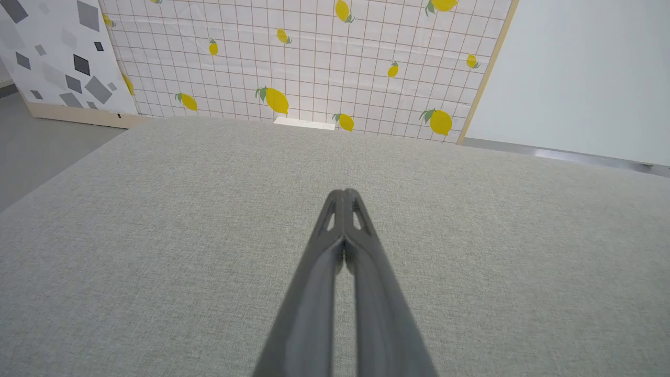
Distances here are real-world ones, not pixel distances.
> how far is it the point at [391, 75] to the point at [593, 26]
The distance is about 74.5 cm.
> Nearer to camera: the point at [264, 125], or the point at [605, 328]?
I'd say the point at [605, 328].
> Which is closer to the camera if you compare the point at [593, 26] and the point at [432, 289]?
Looks like the point at [432, 289].
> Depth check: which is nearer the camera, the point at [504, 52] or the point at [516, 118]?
The closer one is the point at [504, 52].
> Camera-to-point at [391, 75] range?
Roughly 83.4 cm.
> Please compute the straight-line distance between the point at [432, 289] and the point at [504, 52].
Just about 105.7 cm.
